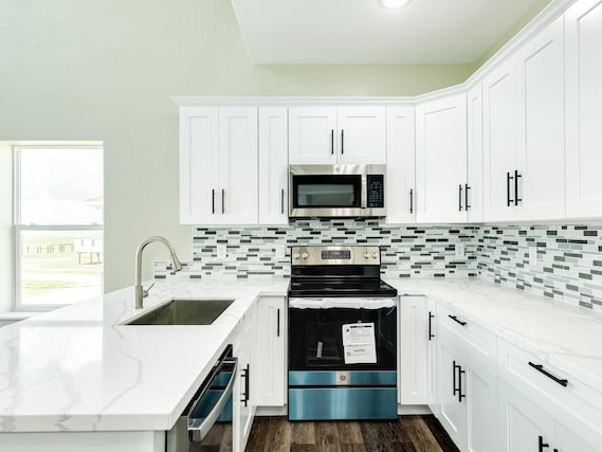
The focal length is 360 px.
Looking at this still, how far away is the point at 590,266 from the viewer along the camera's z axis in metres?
1.71

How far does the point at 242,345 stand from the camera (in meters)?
1.90

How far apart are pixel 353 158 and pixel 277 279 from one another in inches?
42.9

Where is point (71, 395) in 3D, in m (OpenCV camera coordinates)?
(-0.54, 0.40, 0.87)

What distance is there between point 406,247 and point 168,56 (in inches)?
96.1

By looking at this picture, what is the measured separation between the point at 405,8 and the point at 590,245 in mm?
1634

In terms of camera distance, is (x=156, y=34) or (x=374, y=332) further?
(x=156, y=34)

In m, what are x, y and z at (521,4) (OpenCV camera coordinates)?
(1.30, -1.30, 2.10)

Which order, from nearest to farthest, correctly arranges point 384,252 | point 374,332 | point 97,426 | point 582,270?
point 97,426, point 582,270, point 374,332, point 384,252

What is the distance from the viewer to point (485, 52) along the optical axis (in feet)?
8.80

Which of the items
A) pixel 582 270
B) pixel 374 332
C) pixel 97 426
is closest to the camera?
pixel 97 426

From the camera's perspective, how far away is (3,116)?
9.65 feet

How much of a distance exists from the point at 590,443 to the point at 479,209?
1.46 m

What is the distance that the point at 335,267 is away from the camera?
281 cm

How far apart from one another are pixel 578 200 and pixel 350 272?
166 centimetres

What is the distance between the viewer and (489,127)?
211 centimetres

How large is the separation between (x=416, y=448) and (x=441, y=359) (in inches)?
20.2

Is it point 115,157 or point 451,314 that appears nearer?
point 451,314

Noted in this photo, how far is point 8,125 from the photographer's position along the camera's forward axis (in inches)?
116

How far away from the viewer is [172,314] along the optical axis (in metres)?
2.12

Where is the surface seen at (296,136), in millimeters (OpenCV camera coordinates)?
(-28, -643, 2600)

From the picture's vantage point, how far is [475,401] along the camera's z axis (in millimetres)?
1710
